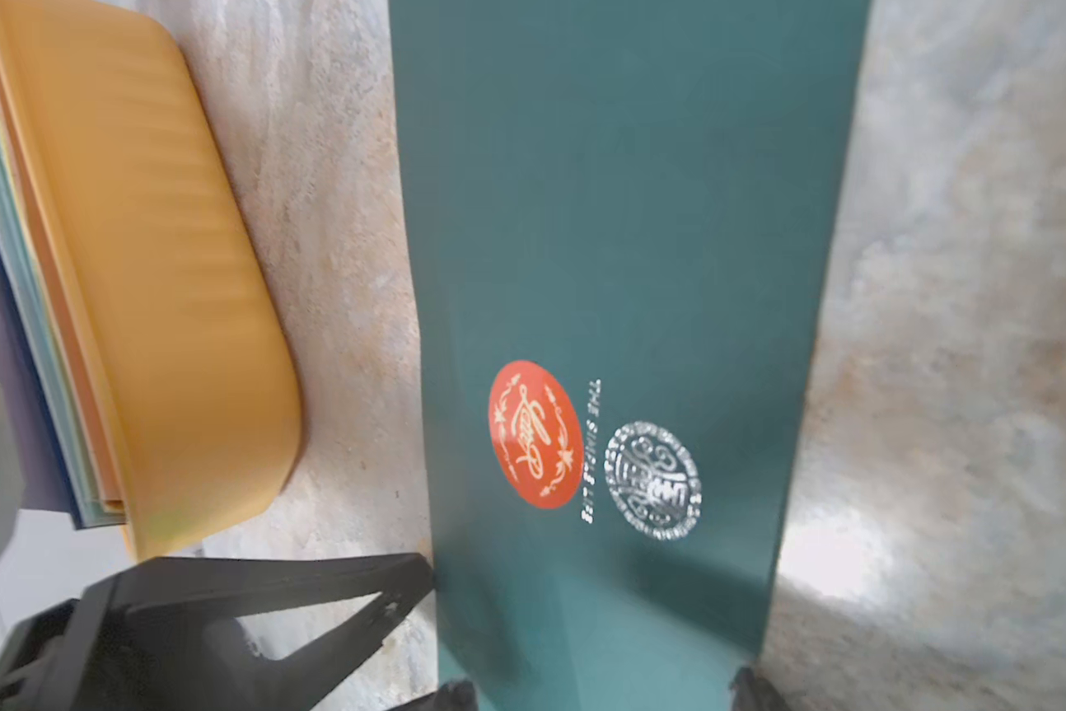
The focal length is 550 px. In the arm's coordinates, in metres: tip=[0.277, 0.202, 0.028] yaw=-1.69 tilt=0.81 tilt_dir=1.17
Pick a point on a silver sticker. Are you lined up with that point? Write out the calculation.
Silver sticker: pixel (653, 479)
Going straight down, the gripper lands at: (671, 646)
Error right in the image ≈ -0.006 m
Error up in the image ≈ 0.032 m
Image right, in the arm's axes = (cos(yaw), sin(yaw)) = (cos(-1.69), sin(-1.69)) = (-0.119, -0.993)
Image up, in the arm's axes = (-sin(yaw), cos(yaw)) = (0.993, -0.119)
Move = error right × image right + error up × image up = -0.006 × (-0.119, -0.993) + 0.032 × (0.993, -0.119) = (0.032, 0.002) m
Target = tip + move = (0.277, 0.202) + (0.032, 0.002) = (0.309, 0.204) m
Length of the move = √(0.032² + 0.002²) = 0.032 m
Lined up (within 0.02 m)? 0.032 ≥ 0.02, so no
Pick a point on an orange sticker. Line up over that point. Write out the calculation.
Orange sticker: pixel (533, 421)
Going straight down, the gripper lands at: (671, 646)
Error right in the image ≈ -0.041 m
Error up in the image ≈ 0.033 m
Image right, in the arm's axes = (cos(yaw), sin(yaw)) = (cos(-1.69), sin(-1.69)) = (-0.119, -0.993)
Image up, in the arm's axes = (-sin(yaw), cos(yaw)) = (0.993, -0.119)
Move = error right × image right + error up × image up = -0.041 × (-0.119, -0.993) + 0.033 × (0.993, -0.119) = (0.038, 0.037) m
Target = tip + move = (0.277, 0.202) + (0.038, 0.037) = (0.315, 0.239) m
Length of the move = √(0.038² + 0.037²) = 0.053 m
Lined up before the move (within 0.02 m)? 0.053 ≥ 0.02, so no
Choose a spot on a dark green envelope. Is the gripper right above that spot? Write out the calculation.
Dark green envelope: pixel (632, 12)
Going straight down, the gripper lands at: (671, 646)
Error right in the image ≈ -0.010 m
Error up in the image ≈ 0.103 m
Image right, in the arm's axes = (cos(yaw), sin(yaw)) = (cos(-1.69), sin(-1.69)) = (-0.119, -0.993)
Image up, in the arm's axes = (-sin(yaw), cos(yaw)) = (0.993, -0.119)
Move = error right × image right + error up × image up = -0.010 × (-0.119, -0.993) + 0.103 × (0.993, -0.119) = (0.103, -0.002) m
Target = tip + move = (0.277, 0.202) + (0.103, -0.002) = (0.380, 0.200) m
Length of the move = √(0.103² + (-0.002)²) = 0.103 m
Lined up (within 0.02 m)? 0.103 ≥ 0.02, so no
